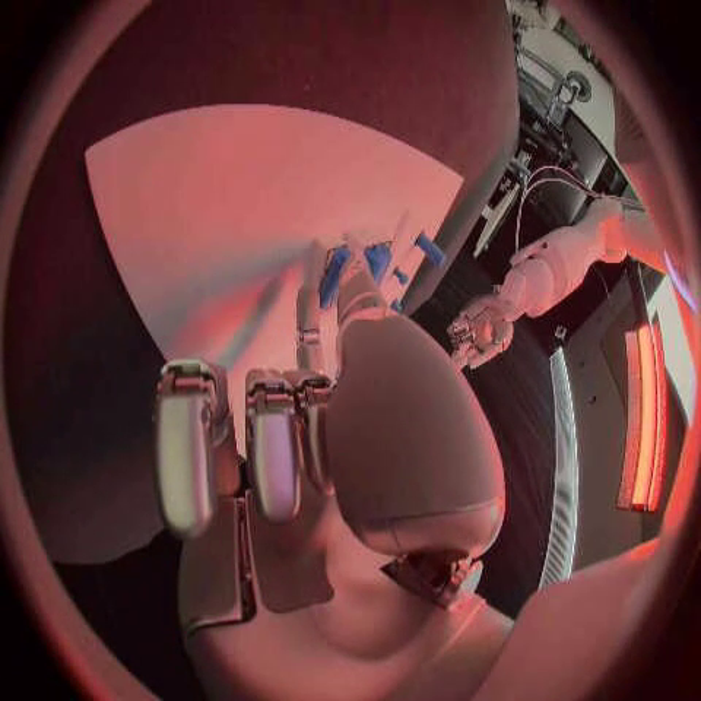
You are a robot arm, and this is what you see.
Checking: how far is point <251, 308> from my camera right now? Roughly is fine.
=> 13cm
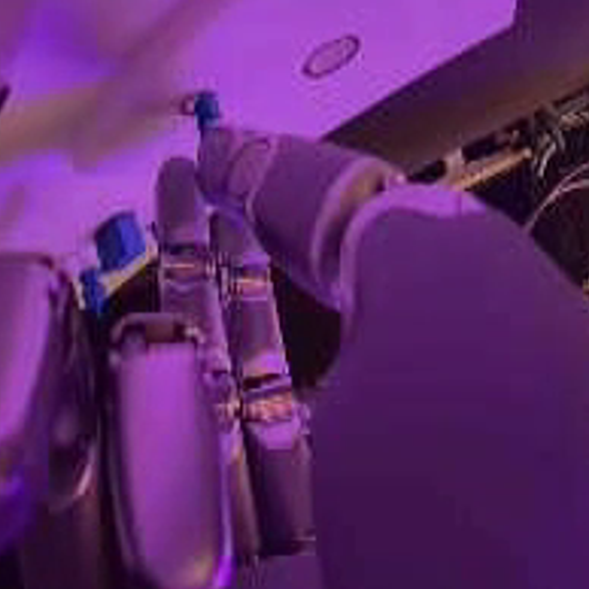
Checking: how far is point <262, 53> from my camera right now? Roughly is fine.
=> 13cm
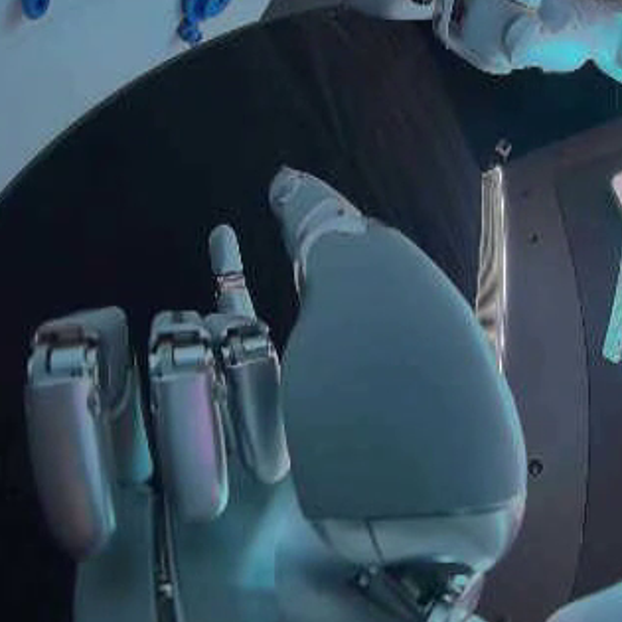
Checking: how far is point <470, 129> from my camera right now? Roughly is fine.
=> 208cm
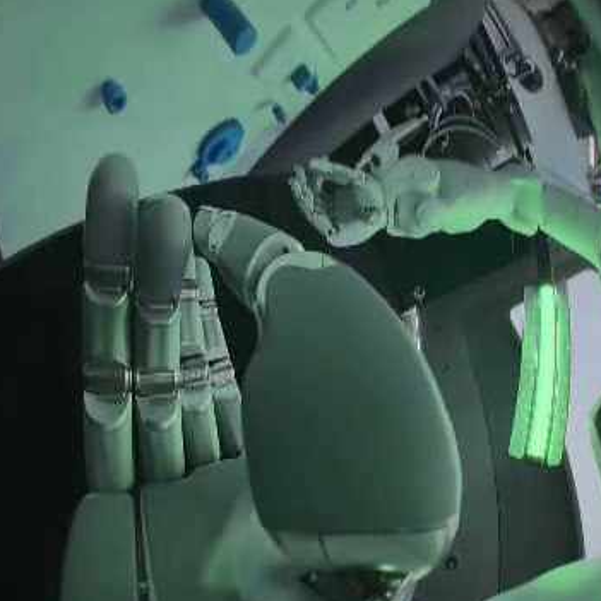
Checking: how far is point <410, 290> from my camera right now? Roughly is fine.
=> 276cm
